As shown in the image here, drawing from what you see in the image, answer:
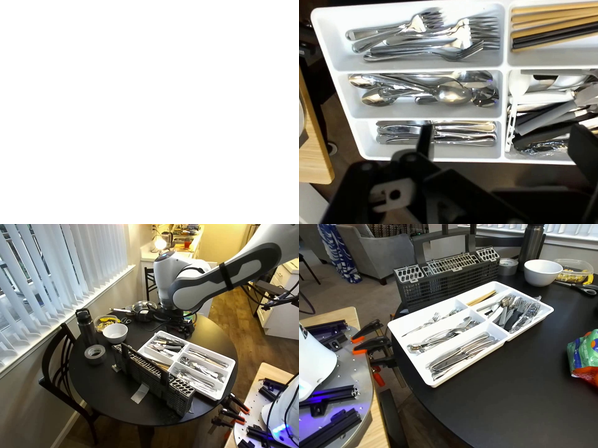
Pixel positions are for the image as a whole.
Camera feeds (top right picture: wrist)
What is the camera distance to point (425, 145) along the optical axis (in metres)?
0.131

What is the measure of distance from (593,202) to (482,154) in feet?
1.319

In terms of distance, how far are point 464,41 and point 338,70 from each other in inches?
8.09

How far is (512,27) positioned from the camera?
0.366 metres

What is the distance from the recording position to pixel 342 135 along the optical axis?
5.127ft

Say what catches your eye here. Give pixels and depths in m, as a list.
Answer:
- white cutlery tray (504,64): 0.362 m
- butter knives (465,136): 0.486 m
- mixed utensils (544,119): 0.413 m

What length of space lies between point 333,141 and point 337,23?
1364mm

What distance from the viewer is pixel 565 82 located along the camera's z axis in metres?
0.385

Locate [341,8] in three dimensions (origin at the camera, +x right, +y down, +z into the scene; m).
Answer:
(-0.149, -0.144, 0.352)

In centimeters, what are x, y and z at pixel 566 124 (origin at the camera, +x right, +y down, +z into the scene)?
(20.0, 2.2, 41.7)

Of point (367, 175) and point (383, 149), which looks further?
point (383, 149)

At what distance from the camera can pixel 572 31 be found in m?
0.356

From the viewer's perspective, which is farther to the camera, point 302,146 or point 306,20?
point 302,146

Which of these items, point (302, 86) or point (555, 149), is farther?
point (302, 86)

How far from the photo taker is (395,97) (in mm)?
463

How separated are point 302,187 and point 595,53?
199.4cm

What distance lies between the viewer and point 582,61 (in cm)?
35.1

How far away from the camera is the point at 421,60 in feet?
1.326
